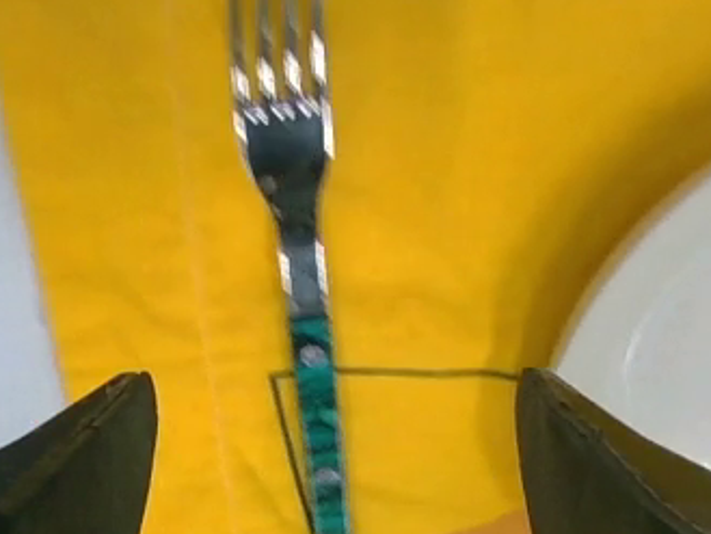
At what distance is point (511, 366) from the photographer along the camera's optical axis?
10.68 inches

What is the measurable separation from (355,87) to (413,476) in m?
0.134

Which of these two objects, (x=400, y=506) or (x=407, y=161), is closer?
(x=407, y=161)

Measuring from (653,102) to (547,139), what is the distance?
3.2 centimetres

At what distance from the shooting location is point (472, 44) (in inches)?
8.75

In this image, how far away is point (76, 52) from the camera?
202mm

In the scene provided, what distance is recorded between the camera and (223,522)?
0.898 ft

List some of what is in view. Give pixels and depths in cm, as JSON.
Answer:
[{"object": "fork", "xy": [297, 236], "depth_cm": 23.2}]

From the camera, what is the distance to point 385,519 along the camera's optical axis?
11.36 inches

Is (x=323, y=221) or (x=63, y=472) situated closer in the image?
(x=63, y=472)

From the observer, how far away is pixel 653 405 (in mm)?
286

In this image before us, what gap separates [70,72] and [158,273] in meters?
0.058

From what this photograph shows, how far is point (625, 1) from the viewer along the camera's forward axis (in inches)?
8.91

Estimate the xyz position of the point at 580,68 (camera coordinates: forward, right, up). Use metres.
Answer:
(0.232, 0.061, 0.054)

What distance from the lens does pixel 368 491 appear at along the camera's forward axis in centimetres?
28.1

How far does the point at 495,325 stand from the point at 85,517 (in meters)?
0.176

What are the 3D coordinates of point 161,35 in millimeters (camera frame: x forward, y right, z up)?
(204, -47, 56)

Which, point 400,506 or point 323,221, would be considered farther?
point 400,506
